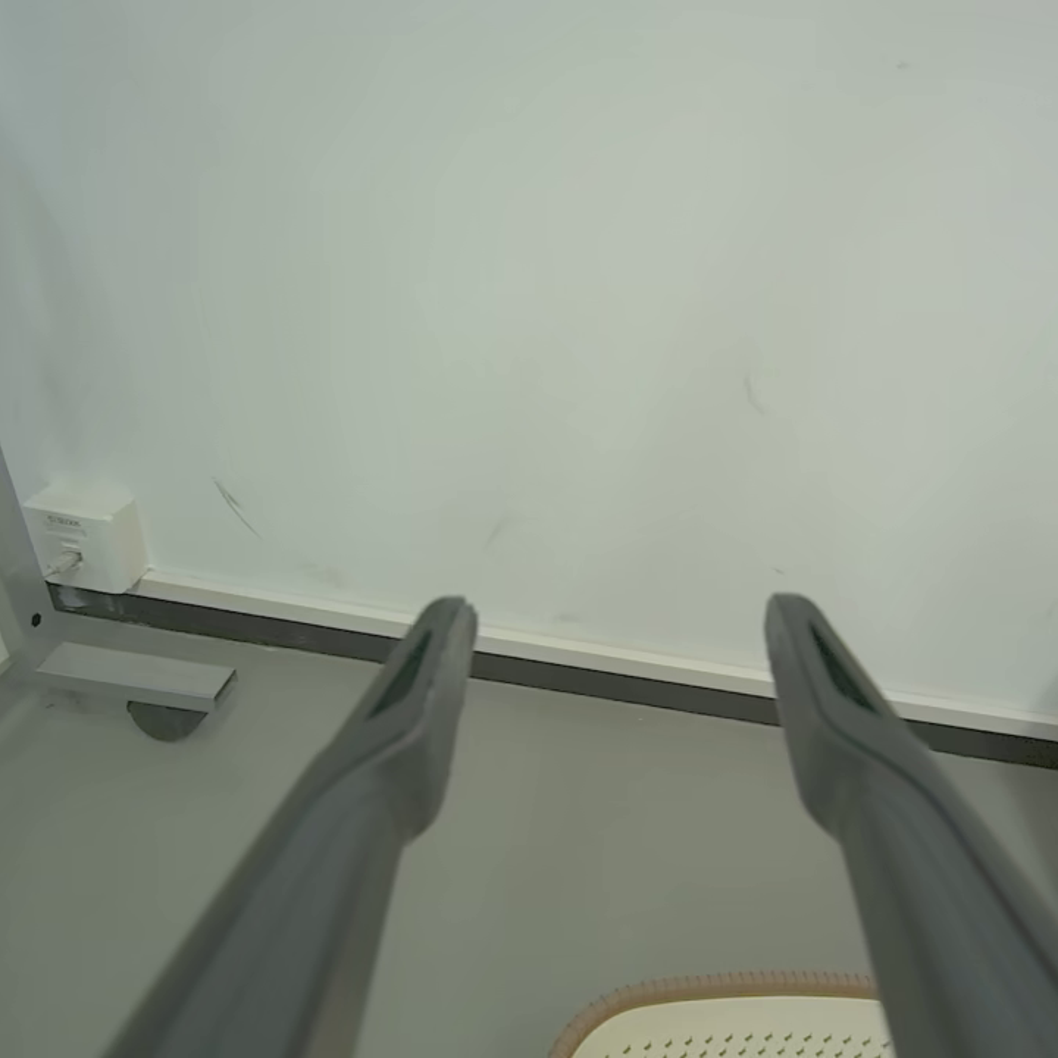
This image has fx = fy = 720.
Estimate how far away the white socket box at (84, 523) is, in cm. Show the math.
Physical size ~ 9.6 cm
Opposite edges: (84, 487), (84, 588)
Apparent size = 588 - 487 = 101 px
Depth = focal length * physical size / apparent size = 720 * 9.6 / 101 = 68.4 cm
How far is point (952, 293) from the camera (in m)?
0.535
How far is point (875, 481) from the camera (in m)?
0.617
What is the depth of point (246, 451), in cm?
63.7
